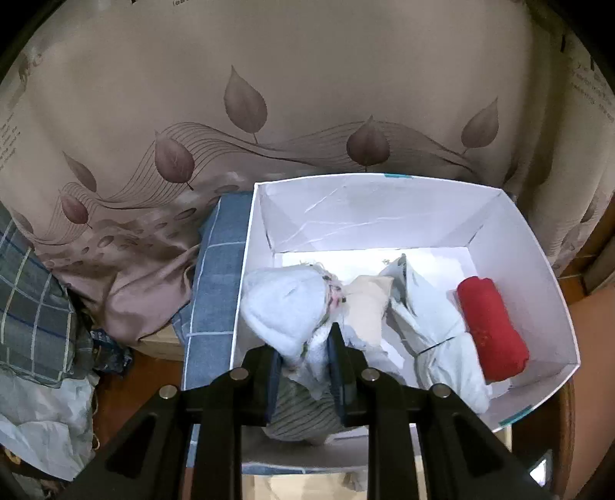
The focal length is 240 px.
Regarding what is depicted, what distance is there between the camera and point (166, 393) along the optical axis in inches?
2.48

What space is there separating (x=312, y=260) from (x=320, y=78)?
0.212m

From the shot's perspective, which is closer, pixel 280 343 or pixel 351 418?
pixel 351 418

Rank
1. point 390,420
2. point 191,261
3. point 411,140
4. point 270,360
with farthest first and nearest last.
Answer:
1. point 191,261
2. point 411,140
3. point 270,360
4. point 390,420

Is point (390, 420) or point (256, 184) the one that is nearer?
point (390, 420)

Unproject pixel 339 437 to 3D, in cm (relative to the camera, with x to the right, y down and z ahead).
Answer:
(3.3, 15.8, 17.4)

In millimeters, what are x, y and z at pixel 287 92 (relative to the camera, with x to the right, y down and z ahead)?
(-18, -183, 200)

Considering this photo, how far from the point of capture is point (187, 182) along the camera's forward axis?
33.6 centimetres

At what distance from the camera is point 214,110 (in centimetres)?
22.5

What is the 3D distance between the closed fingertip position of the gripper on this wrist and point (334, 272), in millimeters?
157

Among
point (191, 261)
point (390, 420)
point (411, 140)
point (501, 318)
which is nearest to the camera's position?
point (390, 420)

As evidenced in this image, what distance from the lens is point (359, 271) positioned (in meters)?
0.281

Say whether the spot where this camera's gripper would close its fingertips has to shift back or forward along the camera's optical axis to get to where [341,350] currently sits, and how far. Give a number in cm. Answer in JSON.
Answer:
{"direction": "back", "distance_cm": 3.9}

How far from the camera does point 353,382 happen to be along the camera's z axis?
0.243ft

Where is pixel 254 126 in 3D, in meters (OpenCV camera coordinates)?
(-0.061, -0.170, 0.250)

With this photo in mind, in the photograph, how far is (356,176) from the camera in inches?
8.24

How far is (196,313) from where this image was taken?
256mm

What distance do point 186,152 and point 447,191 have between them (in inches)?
13.78

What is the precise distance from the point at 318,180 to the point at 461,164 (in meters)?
0.234

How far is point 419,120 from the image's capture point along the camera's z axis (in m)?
0.210

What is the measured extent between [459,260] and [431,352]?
0.163 metres

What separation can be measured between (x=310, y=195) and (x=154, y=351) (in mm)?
627

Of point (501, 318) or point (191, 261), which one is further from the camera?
point (191, 261)

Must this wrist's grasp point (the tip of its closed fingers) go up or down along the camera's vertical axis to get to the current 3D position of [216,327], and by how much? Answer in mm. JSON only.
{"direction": "down", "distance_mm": 34}

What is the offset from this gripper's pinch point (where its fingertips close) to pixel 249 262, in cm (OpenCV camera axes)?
(-3.8, -3.7, 3.4)

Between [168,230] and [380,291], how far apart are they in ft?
1.296

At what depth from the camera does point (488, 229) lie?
23.7cm
